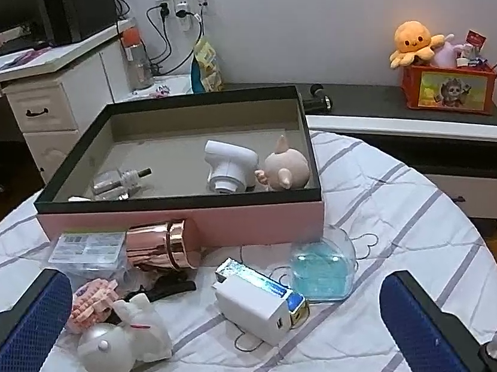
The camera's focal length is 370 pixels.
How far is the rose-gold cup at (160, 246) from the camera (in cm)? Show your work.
True span ≈ 6.3 cm
Endpoints: (126, 250), (199, 243)
Span in pixels = √((199 - 126)² + (250 - 243)²) = 73 px
Distance = focal length × true span / span in pixels = 370 × 6.3 / 73 = 31.9 cm
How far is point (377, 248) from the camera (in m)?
0.304
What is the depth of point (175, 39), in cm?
147.5
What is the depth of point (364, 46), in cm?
127.9
